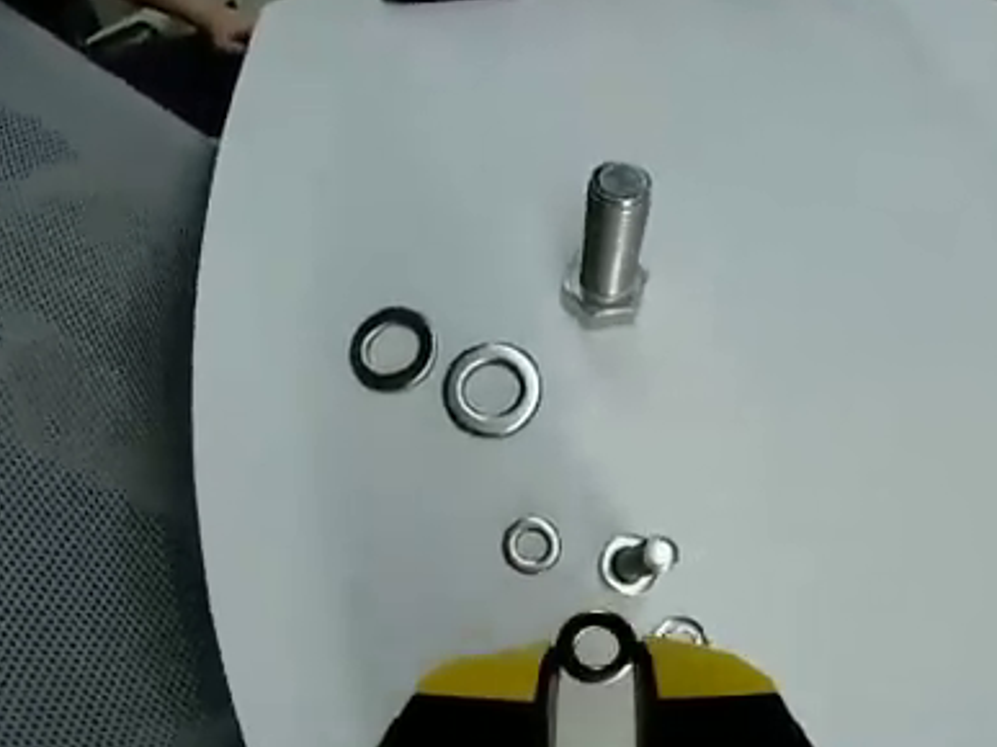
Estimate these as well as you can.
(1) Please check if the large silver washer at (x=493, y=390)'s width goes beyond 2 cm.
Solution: yes
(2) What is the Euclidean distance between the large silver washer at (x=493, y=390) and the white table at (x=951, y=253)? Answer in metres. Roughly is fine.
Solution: Looks like 0.25 m.
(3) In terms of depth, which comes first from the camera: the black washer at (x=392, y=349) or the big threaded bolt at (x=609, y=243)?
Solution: The big threaded bolt is nearer.
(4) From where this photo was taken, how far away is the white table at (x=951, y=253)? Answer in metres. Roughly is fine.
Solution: 0.24 m, roughly.
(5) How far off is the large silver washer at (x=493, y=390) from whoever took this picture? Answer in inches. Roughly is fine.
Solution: Depth: 8 in.
